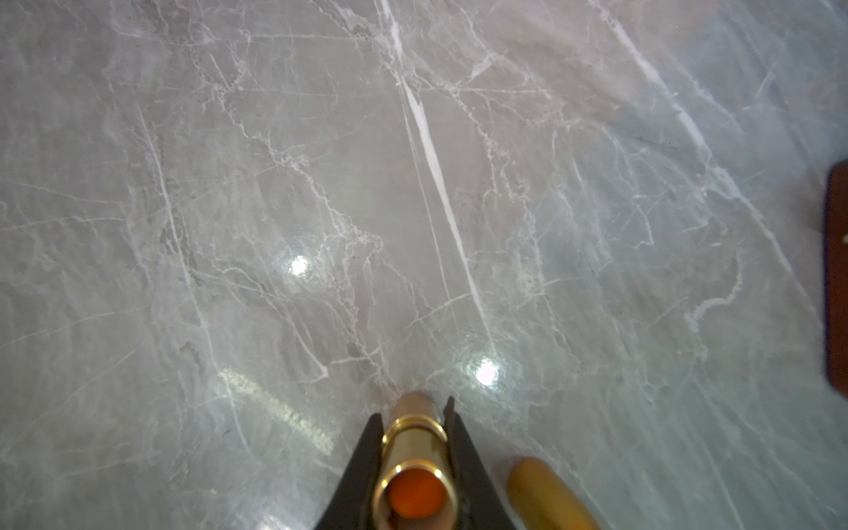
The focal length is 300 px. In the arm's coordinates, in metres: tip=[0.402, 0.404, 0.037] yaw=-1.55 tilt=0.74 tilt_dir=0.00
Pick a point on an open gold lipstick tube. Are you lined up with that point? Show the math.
Open gold lipstick tube: at (415, 463)
Going straight down, the gripper lands at: (416, 428)
Gap right in the picture ~ -0.001 m
Gap up in the picture ~ 0.003 m
Picture right, in the arm's axes = (cos(yaw), sin(yaw)) = (cos(-1.55), sin(-1.55)) = (0.021, -1.000)
Picture up, in the arm's axes = (-sin(yaw), cos(yaw)) = (1.000, 0.021)
Move = gap right * picture right + gap up * picture up = -0.001 * (0.021, -1.000) + 0.003 * (1.000, 0.021) = (0.003, 0.001) m
Goal = tip + move = (0.402, 0.404) + (0.003, 0.001) = (0.405, 0.405) m
Distance to move = sqrt(0.003**2 + 0.001**2) = 0.003 m
Lined up (within 0.02 m)? 0.003 < 0.02, so yes
